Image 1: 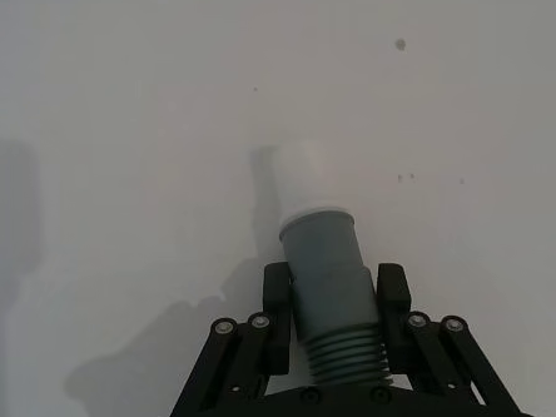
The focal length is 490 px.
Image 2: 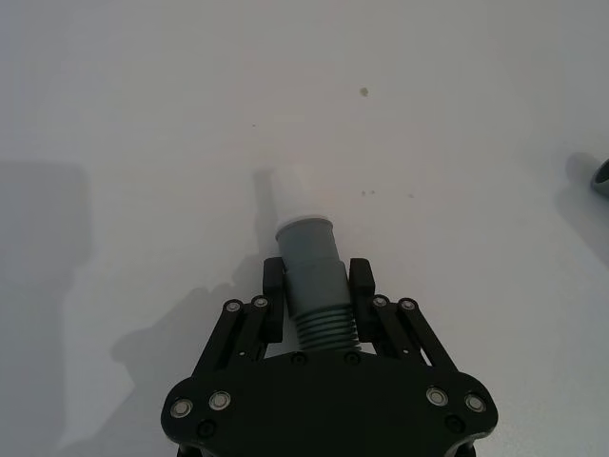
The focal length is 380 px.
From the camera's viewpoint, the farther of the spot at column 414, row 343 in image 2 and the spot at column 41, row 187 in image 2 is the spot at column 41, row 187 in image 2.
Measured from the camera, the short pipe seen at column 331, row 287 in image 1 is 6.3 inches away.
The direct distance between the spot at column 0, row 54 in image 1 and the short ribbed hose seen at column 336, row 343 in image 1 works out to 6.6 inches.
